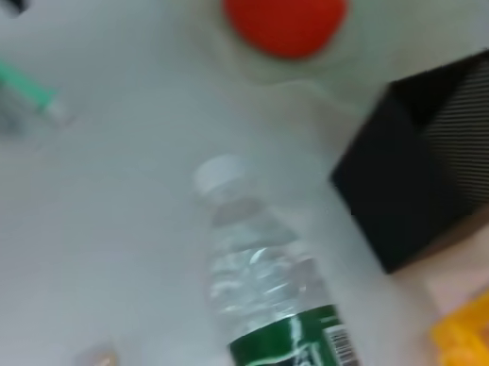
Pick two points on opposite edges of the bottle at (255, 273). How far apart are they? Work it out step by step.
True span ≈ 6.2 cm
Edges: (209, 292), (307, 253)
Span in pixels = √((307 − 209)² + (292 − 253)²) = 105 px
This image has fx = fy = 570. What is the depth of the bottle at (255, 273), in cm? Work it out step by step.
Depth = focal length × true span ÷ span in pixels = 570 × 6.2 ÷ 105 = 33.7 cm
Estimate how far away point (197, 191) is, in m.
0.350
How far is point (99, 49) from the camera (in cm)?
39.2
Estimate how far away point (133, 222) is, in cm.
33.5
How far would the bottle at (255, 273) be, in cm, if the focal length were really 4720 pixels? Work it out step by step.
Depth = focal length × true span ÷ span in pixels = 4720 × 6.2 ÷ 105 = 278.7 cm
